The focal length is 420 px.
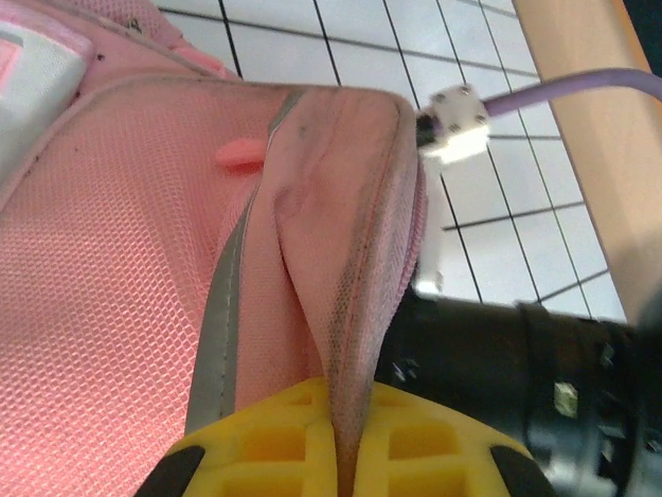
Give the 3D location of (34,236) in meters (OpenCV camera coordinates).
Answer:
(-0.126, -0.005, 0.176)

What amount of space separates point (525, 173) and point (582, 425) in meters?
0.485

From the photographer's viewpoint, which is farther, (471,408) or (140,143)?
(140,143)

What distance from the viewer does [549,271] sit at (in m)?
0.498

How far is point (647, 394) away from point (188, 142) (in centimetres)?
20.0

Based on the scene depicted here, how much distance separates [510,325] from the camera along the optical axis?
0.119m

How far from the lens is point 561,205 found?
0.559 metres

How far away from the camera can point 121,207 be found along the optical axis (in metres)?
0.183

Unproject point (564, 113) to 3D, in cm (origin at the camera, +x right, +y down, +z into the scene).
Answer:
(35.7, -20.6, 63.8)

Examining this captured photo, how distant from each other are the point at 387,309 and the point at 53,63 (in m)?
0.220

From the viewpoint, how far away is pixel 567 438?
0.102 m

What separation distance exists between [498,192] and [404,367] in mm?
422

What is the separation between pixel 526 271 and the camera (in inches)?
18.64

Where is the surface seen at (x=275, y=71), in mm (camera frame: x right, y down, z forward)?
(-46, -148, 350)

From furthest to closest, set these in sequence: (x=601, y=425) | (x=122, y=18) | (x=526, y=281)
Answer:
(x=526, y=281) > (x=122, y=18) > (x=601, y=425)

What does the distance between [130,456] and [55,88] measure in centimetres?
17.7

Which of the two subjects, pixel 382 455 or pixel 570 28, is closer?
pixel 382 455

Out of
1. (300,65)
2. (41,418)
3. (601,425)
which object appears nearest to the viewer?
(601,425)

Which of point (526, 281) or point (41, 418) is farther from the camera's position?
point (526, 281)

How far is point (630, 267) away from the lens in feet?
1.996

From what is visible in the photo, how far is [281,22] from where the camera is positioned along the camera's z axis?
36.7 centimetres

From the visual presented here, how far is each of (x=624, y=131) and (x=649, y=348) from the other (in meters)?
0.634

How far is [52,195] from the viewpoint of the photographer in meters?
0.184
